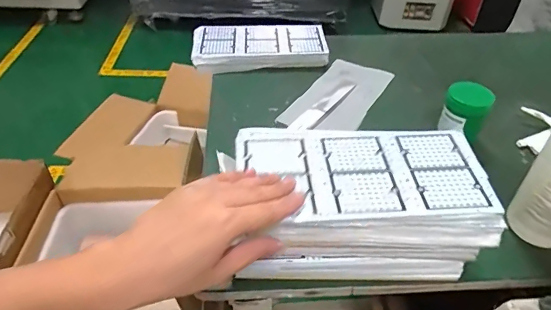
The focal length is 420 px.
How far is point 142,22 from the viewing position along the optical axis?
2.494m

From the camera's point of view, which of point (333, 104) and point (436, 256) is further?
point (333, 104)

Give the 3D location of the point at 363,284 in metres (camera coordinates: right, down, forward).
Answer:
(0.098, 0.143, 0.466)

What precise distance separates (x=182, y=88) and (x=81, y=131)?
1.075 ft

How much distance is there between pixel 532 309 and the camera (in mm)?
430

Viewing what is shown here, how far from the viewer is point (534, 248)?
1.634 feet

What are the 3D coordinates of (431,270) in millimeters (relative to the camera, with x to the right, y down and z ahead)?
(171, 127, 461)

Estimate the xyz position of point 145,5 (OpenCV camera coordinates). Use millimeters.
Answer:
(-762, -872, 2465)

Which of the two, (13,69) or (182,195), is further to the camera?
(13,69)

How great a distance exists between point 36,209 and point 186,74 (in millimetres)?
665

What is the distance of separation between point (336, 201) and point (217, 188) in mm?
113

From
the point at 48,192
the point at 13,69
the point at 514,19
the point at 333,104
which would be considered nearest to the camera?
the point at 333,104

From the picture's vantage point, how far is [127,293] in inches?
12.28

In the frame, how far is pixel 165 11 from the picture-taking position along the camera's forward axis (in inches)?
93.97

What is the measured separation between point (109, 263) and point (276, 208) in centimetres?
13.9

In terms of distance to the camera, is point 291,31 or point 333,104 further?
point 291,31

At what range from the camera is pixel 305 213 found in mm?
379

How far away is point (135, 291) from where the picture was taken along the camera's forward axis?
31.2cm

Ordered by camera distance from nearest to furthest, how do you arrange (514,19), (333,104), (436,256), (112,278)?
(112,278) < (436,256) < (333,104) < (514,19)

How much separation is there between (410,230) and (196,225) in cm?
20.4

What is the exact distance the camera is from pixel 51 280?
0.310 metres

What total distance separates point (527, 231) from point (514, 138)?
211 millimetres

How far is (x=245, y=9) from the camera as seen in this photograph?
2.491 m
